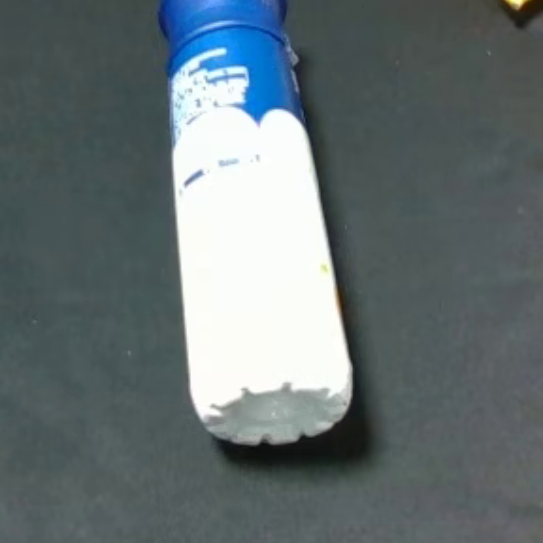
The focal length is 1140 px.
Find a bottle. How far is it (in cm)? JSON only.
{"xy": [266, 344], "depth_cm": 34.8}
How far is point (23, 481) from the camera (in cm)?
36.3
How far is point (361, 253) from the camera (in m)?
0.412
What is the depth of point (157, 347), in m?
0.389
